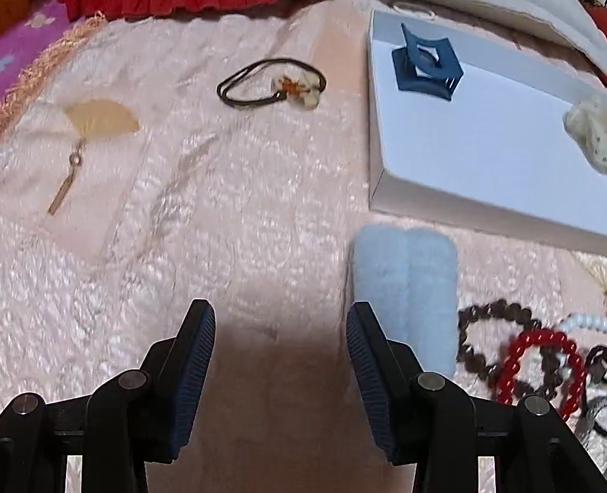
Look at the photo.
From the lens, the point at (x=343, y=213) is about 20 cm away.
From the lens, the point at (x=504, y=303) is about 18 cm away.
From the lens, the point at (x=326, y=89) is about 26 cm away.
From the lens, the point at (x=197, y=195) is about 20 cm away.
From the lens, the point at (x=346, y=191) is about 21 cm away.
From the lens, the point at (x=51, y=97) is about 23 cm away.
